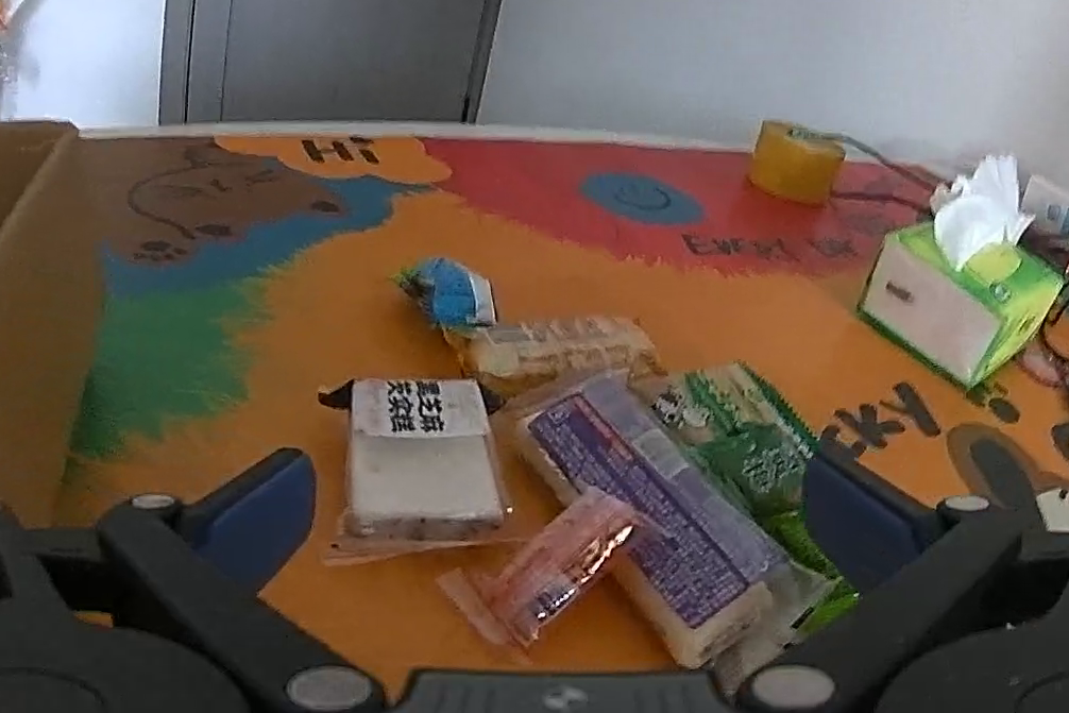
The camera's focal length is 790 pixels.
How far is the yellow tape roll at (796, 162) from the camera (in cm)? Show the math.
Physical span ≈ 7.6 cm
Edge pixels: (753, 150), (835, 177)
Apparent span = sqrt((835 - 753)^2 + (177 - 150)^2) = 86 px
Distance = focal length * physical span / apparent span = 790 * 7.6 / 86 = 69.8 cm
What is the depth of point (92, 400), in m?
0.27
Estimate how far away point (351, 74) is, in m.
1.99
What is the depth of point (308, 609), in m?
0.22
